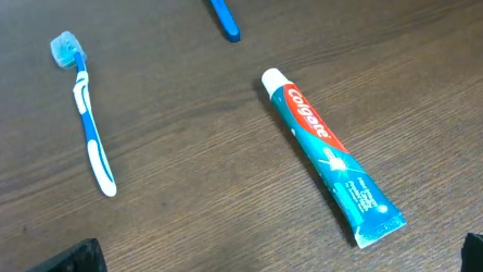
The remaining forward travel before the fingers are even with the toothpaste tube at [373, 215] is 9.7 cm.
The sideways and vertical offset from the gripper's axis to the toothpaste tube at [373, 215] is 6.0 cm right and 6.3 cm down.
